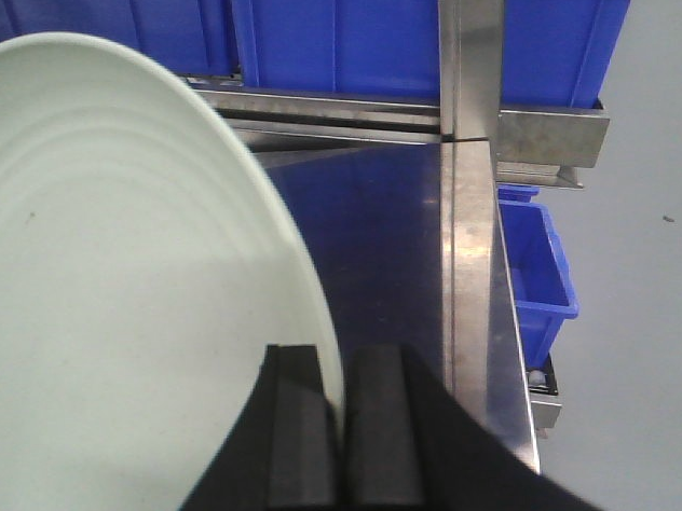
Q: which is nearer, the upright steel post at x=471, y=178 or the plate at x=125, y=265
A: The plate.
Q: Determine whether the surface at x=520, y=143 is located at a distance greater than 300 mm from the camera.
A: Yep.
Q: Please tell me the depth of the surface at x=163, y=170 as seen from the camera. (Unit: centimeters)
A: The depth is 14.6 cm.
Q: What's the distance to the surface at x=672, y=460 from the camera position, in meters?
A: 1.098 m from the camera.
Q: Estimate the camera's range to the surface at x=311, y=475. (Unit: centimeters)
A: 7.8 cm or so.
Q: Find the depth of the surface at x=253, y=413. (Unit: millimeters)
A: That's 88 mm.
